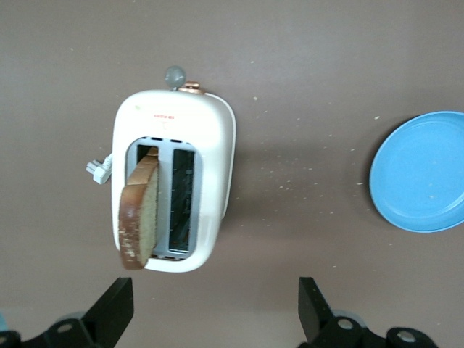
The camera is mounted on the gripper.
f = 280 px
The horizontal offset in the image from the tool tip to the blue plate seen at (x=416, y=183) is 0.313 m right.
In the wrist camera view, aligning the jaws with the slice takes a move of 0.079 m left and 0.036 m up.
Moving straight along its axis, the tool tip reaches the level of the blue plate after 0.303 m.
